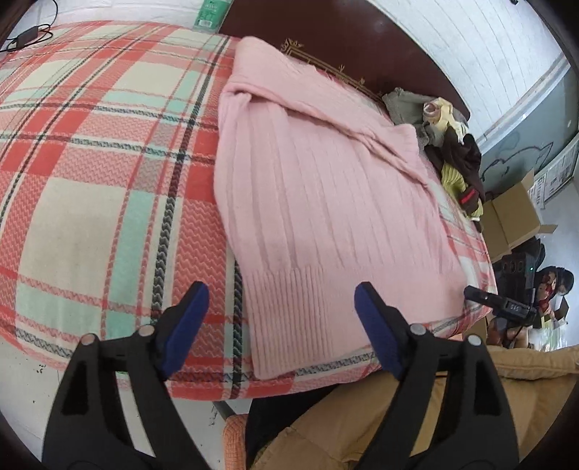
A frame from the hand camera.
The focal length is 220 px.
Q: Along the camera's viewing axis, how much farther is the spot at pixel (461, 270) than the spot at pixel (367, 185)? Answer in centimetres. No need to be exact.
A: Roughly 8 cm.
Q: Range to the dark brown headboard at (362, 47)? Answer in centimetres. No need to be exact. If it isn't there, say "n/a".
A: About 39 cm from the camera.
